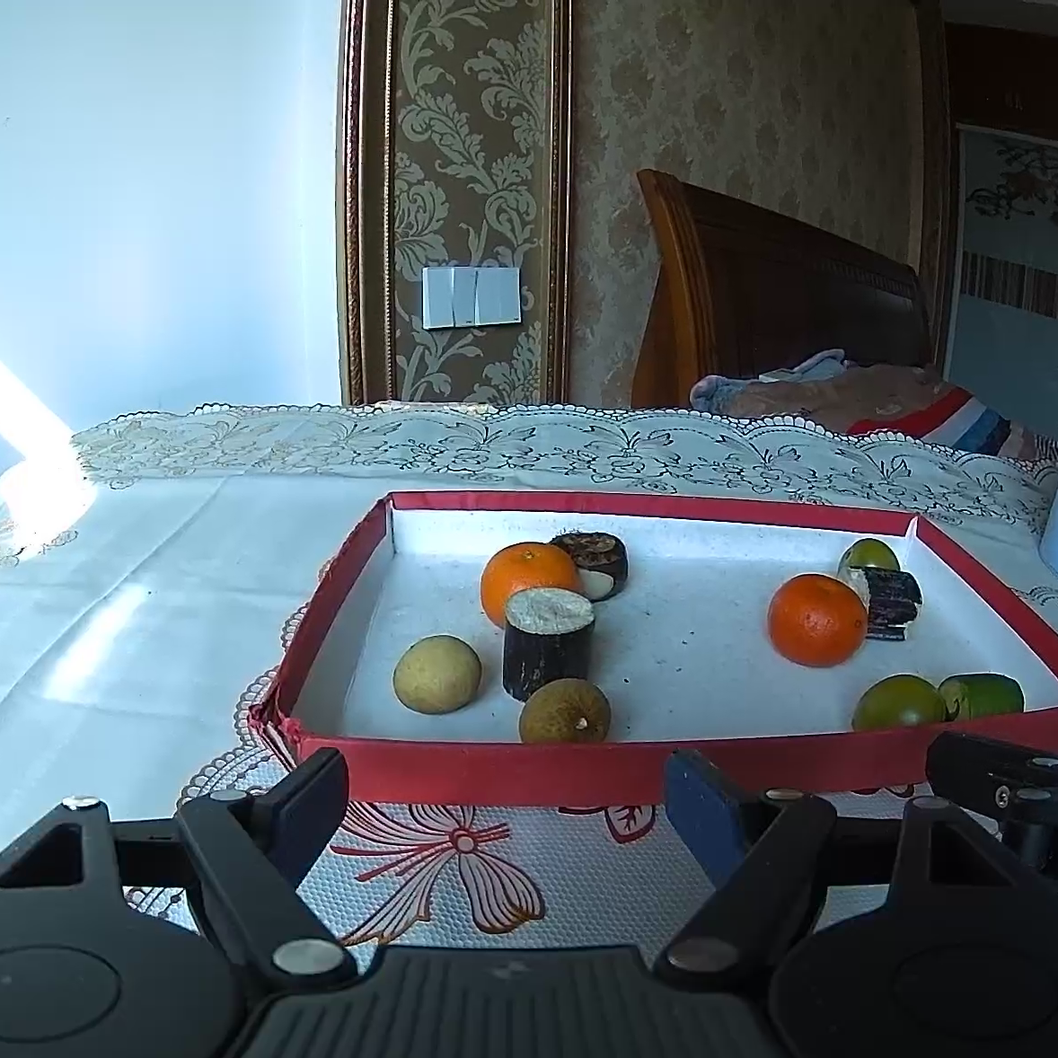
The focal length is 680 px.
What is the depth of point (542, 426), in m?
0.587
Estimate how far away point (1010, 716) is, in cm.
18.7
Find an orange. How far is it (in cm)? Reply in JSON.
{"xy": [816, 613], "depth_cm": 25.9}
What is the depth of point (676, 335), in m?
1.156
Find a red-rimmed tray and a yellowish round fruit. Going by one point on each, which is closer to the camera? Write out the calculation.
Red-rimmed tray: at (686, 663), depth ≈ 27.5 cm
Yellowish round fruit: at (436, 674), depth ≈ 23.5 cm
Comparison: 23.5 < 27.5
Closer: yellowish round fruit
